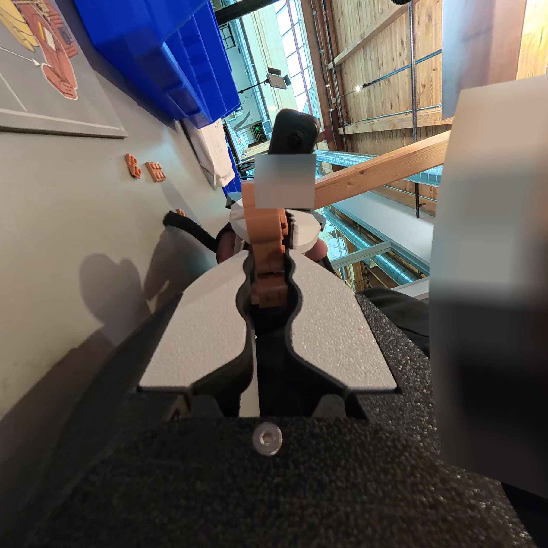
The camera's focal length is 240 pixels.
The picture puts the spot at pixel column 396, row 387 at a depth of 2.5 in.
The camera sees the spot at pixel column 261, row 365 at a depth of 13.5 in.
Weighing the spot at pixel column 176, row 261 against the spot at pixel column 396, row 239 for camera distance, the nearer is the spot at pixel column 176, row 261.
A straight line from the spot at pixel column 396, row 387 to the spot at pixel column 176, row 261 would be 7.3 in long.
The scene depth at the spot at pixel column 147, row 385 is 2.4 in.
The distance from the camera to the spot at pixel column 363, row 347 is 2.9 in.
